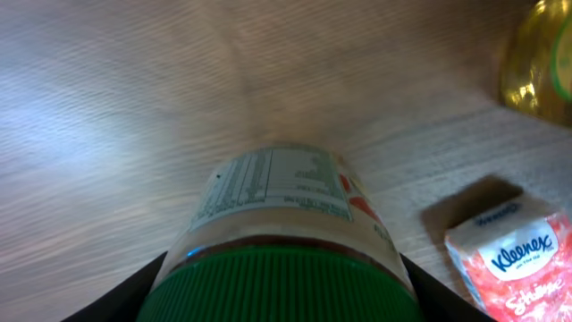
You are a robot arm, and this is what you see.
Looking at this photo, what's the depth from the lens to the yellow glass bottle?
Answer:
12.8 centimetres
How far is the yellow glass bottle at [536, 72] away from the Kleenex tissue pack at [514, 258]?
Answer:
9.1 centimetres
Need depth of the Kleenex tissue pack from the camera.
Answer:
14.6 centimetres
